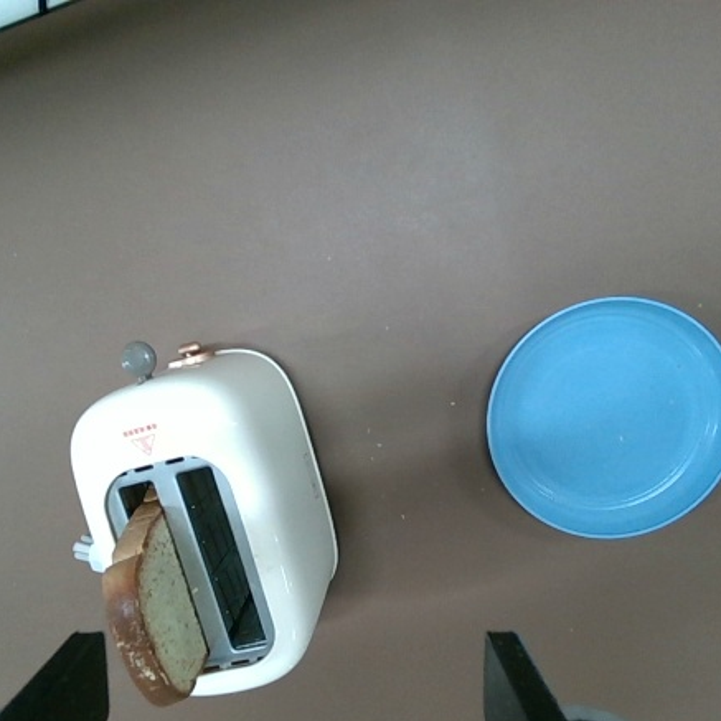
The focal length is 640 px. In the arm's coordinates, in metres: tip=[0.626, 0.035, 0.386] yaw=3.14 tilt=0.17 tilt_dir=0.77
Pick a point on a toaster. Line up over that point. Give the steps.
Toaster: at (276, 479)
Spot straight below the gripper: (384, 379)
Error right in the picture ≈ -0.065 m
Error up in the picture ≈ -0.044 m
Picture right, in the arm's axes = (cos(yaw), sin(yaw)) = (cos(3.14), sin(3.14)) = (-1.000, 0.002)
Picture up, in the arm's axes = (-sin(yaw), cos(yaw)) = (-0.002, -1.000)
Move = error right × picture right + error up × picture up = -0.065 × (-1.000, 0.002) + (-0.044) × (-0.002, -1.000) = (0.065, 0.044) m
New position = tip + move = (0.626, 0.035) + (0.065, 0.044) = (0.691, 0.079) m
Length of the move = √(0.065² + 0.044²) = 0.078 m
Lined up before moving (within 0.02 m)? 0.078 ≥ 0.02, so no
